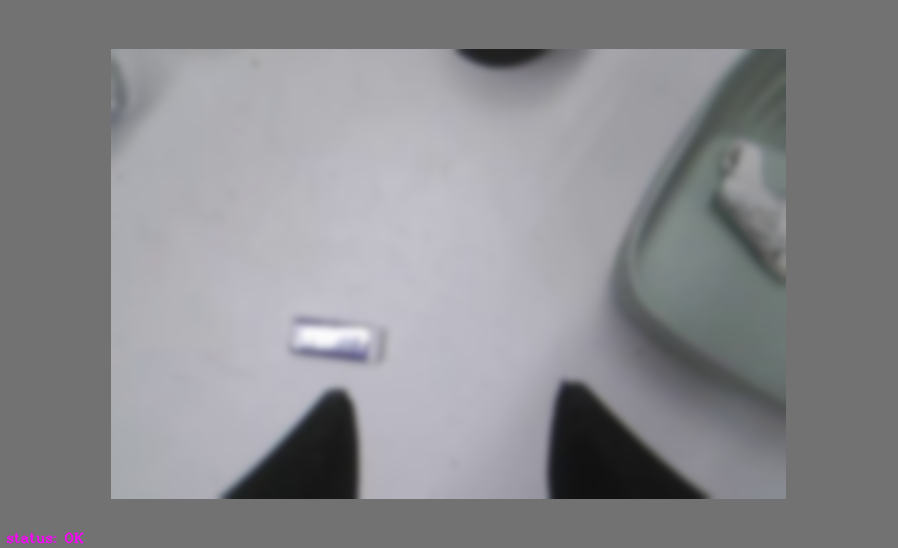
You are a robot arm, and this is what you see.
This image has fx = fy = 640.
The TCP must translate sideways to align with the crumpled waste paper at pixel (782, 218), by 173 mm to the right.
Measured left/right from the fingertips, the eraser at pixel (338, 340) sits 61 mm to the left.
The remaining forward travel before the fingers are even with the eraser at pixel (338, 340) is 224 mm.
